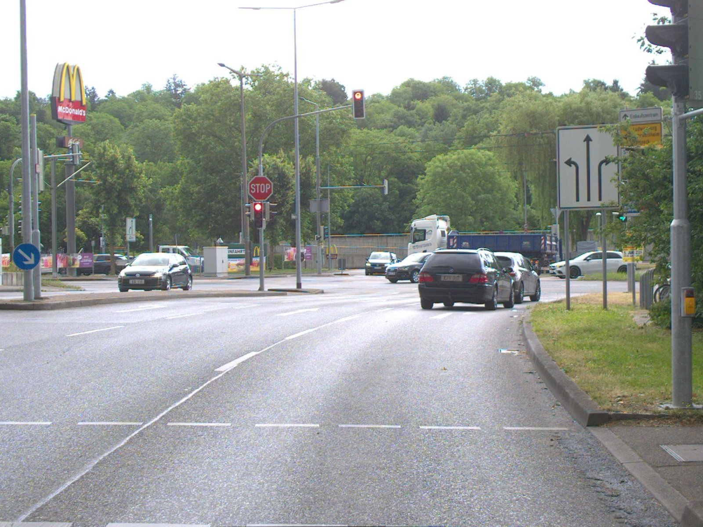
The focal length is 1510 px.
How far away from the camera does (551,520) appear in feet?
26.9

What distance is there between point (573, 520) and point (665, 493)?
90 centimetres

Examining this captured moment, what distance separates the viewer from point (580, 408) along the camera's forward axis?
524 inches

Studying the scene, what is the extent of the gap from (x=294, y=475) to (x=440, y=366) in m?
8.59

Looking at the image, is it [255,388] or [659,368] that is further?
[659,368]

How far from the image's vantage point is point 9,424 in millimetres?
12078

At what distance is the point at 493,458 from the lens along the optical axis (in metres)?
10.5

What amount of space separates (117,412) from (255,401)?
154cm

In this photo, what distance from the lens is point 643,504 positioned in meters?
8.60

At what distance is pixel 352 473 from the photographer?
380 inches

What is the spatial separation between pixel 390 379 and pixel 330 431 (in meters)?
4.73

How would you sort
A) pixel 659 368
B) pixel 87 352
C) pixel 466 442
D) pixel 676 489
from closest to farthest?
pixel 676 489 → pixel 466 442 → pixel 659 368 → pixel 87 352

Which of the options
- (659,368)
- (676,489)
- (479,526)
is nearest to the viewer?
(479,526)

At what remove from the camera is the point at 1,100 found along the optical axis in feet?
195

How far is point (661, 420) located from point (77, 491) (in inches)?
197

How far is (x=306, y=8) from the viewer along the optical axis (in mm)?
59627

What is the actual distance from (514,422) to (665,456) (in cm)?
254

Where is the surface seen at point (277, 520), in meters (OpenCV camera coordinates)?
(-0.40, 1.37, 8.07)

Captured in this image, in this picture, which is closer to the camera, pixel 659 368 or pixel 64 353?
pixel 659 368

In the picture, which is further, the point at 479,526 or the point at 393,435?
the point at 393,435

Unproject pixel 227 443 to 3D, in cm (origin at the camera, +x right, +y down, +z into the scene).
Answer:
(-90, 130, 1097)

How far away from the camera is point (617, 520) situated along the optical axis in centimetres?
833

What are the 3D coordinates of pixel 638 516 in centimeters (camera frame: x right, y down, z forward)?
(157, 138, 828)
